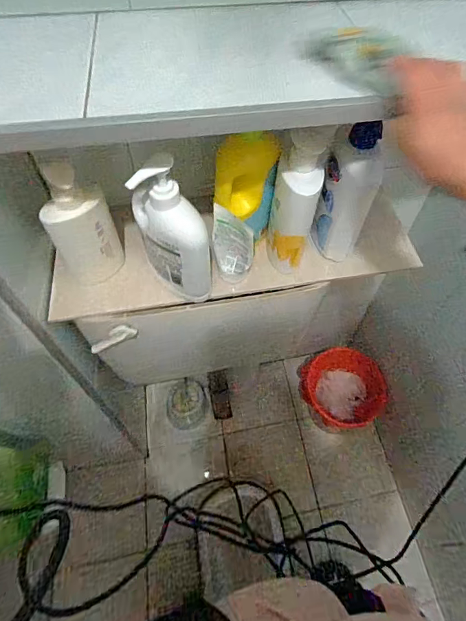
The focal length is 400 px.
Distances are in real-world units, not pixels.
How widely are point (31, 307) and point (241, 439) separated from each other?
41.31 inches

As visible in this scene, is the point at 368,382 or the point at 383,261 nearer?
the point at 383,261

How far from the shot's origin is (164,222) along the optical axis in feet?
1.59

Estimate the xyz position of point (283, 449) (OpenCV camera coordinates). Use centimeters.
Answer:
(17.4, 43.1, 147.5)

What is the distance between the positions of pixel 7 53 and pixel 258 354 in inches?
48.25

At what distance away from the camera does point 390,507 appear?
1337mm

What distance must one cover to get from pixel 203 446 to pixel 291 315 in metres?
0.52

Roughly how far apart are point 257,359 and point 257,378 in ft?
0.21

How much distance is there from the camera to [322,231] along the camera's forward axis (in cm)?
64.5

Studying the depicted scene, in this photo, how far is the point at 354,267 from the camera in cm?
70.3

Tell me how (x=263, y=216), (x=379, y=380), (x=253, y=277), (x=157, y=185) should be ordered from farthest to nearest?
(x=379, y=380), (x=253, y=277), (x=263, y=216), (x=157, y=185)

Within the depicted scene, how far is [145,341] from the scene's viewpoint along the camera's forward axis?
144.5cm

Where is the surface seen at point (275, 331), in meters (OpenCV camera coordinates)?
(0.153, 0.053, 1.471)

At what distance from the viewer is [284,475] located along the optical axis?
1463 mm

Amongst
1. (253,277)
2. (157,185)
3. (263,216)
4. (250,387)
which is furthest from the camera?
(250,387)

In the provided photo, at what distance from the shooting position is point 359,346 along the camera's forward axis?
4.500ft

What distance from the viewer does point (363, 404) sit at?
1389 millimetres

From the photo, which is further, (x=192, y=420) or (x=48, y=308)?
(x=192, y=420)

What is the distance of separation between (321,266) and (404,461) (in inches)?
33.95

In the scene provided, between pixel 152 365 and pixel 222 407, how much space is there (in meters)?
0.28

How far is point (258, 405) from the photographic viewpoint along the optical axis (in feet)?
4.90

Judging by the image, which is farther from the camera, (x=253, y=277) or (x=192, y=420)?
(x=192, y=420)

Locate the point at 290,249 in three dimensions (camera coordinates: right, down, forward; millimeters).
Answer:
(88, -98, 599)
